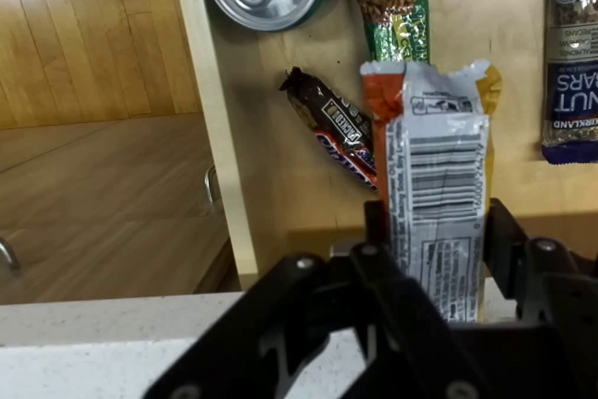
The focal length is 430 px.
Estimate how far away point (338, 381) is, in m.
0.209
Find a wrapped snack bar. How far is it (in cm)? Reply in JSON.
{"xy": [440, 144], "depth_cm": 14.2}
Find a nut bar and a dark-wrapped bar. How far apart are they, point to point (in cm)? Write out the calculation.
Nut bar: at (575, 85), depth ≈ 28.6 cm
Dark-wrapped bar: at (334, 123), depth ≈ 29.4 cm
Offset across the image ≈ 16.1 cm
Depth offset = 29.4 - 28.6 = 0.8 cm
Distance = √(offset across the image² + depth offset²) = √(16.1² + 0.8²) = 16.1 cm
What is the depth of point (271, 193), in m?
0.310
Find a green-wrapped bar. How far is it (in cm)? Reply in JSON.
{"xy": [399, 34], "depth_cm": 27.1}
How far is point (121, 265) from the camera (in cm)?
33.1
